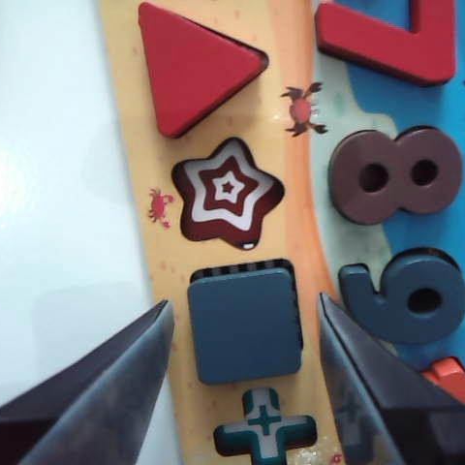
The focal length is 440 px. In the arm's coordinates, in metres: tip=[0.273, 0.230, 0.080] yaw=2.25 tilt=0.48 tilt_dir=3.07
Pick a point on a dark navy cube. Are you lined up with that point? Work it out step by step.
Dark navy cube: at (246, 325)
Where the gripper would land: (243, 309)
Gap right in the picture ≈ 0.001 m
Gap up in the picture ≈ -0.005 m
Picture right, in the arm's axes = (cos(yaw), sin(yaw)) = (cos(2.25), sin(2.25)) = (-0.628, 0.778)
Picture up, in the arm's axes = (-sin(yaw), cos(yaw)) = (-0.778, -0.628)
Move = gap right × picture right + gap up × picture up = 0.001 × (-0.628, 0.778) + (-0.005) × (-0.778, -0.628) = (0.003, 0.004) m
Goal = tip + move = (0.273, 0.230) + (0.003, 0.004) = (0.276, 0.234) m
Length of the move = √(0.003² + 0.004²) = 0.005 m
Lined up (within 0.02 m)? 0.005 < 0.02, so yes
